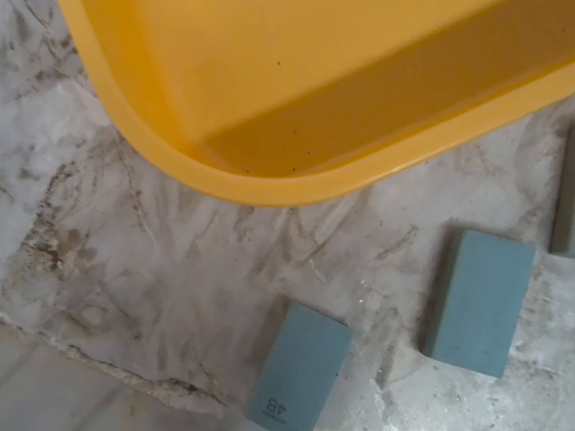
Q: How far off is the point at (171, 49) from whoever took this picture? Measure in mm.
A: 158 millimeters.
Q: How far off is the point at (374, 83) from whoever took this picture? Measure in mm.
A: 162 millimeters.
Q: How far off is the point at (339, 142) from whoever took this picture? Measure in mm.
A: 159 millimeters.
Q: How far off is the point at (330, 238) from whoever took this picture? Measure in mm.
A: 158 millimeters.
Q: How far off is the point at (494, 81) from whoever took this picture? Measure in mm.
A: 165 millimeters.
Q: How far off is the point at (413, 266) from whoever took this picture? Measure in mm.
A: 159 millimeters.
